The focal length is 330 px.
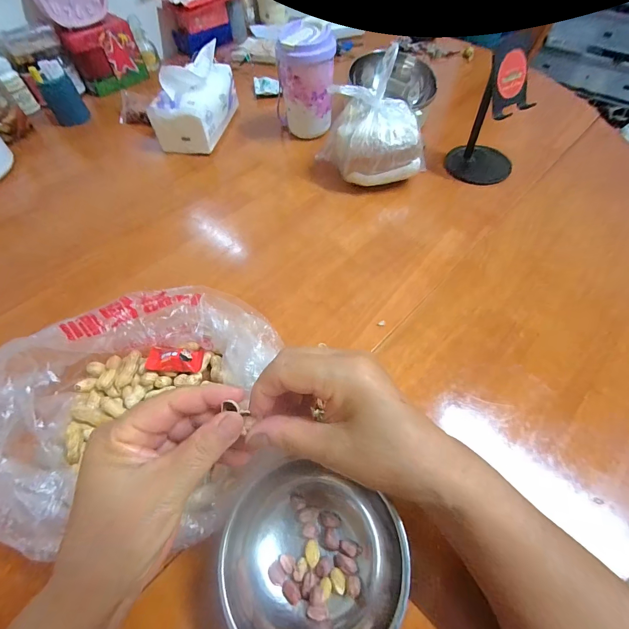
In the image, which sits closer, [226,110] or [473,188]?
[473,188]

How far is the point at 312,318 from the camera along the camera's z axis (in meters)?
0.37

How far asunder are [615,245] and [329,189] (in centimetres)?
38.2

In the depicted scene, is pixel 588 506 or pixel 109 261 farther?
pixel 109 261

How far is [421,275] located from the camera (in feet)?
1.32

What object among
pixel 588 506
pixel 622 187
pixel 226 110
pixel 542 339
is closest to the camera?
pixel 588 506

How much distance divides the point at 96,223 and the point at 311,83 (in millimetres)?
384

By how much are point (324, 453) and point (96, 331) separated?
0.709ft

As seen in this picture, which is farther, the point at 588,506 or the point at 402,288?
the point at 402,288

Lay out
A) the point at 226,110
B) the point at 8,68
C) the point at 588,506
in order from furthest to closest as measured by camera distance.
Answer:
the point at 8,68
the point at 226,110
the point at 588,506

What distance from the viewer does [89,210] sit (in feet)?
1.69

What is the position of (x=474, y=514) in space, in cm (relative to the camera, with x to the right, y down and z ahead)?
(8.9, 11.1, 18.4)

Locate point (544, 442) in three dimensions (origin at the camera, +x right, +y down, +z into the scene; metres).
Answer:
(0.203, 0.113, 0.293)

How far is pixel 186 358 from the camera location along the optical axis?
0.33m

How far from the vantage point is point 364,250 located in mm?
427

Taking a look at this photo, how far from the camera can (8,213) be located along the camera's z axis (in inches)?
20.42

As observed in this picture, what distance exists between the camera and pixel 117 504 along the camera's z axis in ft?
0.59

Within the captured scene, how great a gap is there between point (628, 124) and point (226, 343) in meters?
2.66

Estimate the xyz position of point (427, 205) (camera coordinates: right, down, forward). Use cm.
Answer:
(16.3, -15.6, 47.8)

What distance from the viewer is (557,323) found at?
0.36 metres

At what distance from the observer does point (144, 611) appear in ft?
0.78

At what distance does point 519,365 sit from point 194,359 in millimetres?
325

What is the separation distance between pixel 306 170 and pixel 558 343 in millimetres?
413
